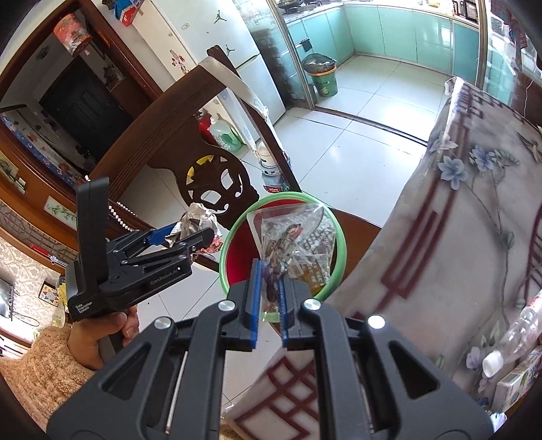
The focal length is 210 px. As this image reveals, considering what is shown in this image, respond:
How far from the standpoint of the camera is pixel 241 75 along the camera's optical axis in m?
1.23

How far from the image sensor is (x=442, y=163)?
238mm

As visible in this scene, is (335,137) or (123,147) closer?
(123,147)

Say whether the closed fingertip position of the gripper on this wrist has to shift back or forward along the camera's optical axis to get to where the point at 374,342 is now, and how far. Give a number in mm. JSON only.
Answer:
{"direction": "back", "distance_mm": 74}

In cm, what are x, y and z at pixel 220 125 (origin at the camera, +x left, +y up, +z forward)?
(39.5, 69.4, 153.1)

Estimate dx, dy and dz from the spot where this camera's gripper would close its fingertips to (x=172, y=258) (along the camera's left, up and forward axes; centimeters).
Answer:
(8.5, -0.3, 3.3)

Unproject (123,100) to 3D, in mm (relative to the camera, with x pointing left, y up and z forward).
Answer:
(1873, 1441, 1889)

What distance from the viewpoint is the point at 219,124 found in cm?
152.9

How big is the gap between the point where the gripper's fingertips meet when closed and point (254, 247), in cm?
37.4

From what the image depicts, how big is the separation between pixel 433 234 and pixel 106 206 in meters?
0.34

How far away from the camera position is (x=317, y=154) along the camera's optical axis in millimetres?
1336

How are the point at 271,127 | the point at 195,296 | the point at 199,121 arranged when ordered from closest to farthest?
1. the point at 271,127
2. the point at 195,296
3. the point at 199,121

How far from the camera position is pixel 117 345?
0.14m

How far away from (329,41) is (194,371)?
2491mm

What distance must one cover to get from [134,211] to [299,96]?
200.5 centimetres

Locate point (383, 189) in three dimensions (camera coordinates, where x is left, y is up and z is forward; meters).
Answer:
(-0.630, 0.127, 1.033)

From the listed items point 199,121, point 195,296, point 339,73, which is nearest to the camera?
point 195,296

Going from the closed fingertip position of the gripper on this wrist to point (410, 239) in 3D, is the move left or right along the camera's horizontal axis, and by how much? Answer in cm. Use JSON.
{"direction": "right", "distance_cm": 17.5}

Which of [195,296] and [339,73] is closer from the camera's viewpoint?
[195,296]

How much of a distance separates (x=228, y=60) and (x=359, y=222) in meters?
0.55

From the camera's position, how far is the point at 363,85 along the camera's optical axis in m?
1.56

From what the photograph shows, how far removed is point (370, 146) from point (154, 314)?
1.88m

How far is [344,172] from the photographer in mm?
1186

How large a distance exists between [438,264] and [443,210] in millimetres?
79

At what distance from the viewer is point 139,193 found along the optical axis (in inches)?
80.28

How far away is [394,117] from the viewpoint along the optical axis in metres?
1.24
